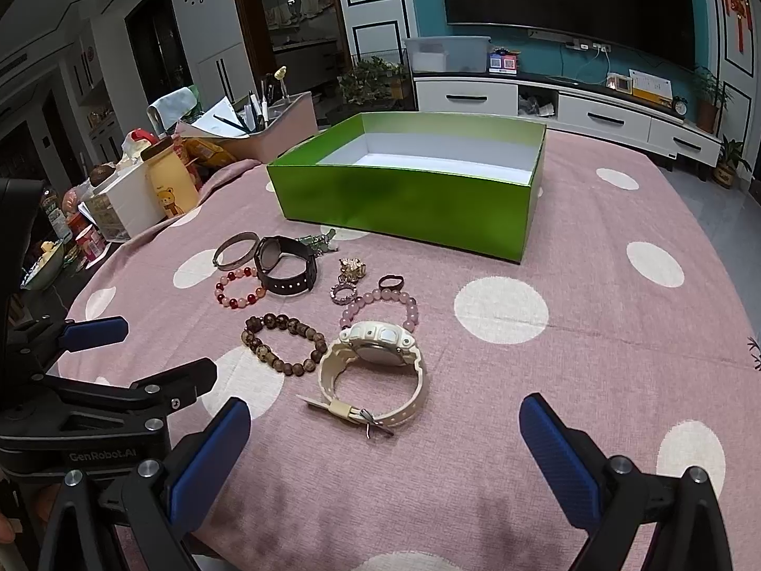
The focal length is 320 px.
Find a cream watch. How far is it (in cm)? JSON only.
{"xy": [378, 342], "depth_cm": 18.3}
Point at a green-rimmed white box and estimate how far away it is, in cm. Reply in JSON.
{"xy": [450, 179], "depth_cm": 23.6}
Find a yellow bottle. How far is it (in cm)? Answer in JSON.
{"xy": [176, 193], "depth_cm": 43.9}
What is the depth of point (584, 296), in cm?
22.8
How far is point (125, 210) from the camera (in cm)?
40.6
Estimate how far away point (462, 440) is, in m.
0.171
